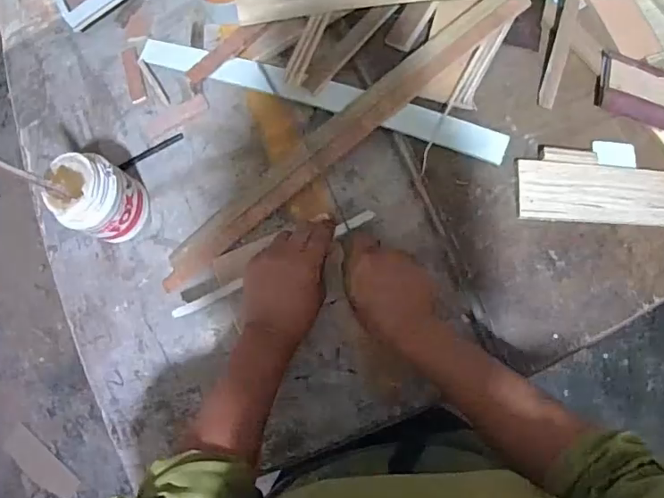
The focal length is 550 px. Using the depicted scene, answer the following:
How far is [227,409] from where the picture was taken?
1.383 feet

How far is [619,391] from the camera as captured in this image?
1.392 m

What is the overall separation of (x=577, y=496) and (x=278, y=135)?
48.1 cm

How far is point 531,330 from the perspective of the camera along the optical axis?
1.716ft

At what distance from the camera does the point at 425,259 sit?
1.979 feet

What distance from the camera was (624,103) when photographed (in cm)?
53.1

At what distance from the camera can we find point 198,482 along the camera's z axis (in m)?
0.348

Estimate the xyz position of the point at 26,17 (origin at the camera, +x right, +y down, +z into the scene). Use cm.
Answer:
(-45.3, -34.4, 66.9)

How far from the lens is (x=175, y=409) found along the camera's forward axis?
58.5cm

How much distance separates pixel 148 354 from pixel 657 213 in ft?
1.941

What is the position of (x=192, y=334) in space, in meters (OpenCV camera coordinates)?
(-0.157, 0.095, 0.596)

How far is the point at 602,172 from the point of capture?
0.539m

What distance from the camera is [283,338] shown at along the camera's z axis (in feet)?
1.600

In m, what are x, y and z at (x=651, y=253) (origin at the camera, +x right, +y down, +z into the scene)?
(0.353, 0.004, 0.532)

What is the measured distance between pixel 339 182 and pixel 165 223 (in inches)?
8.11
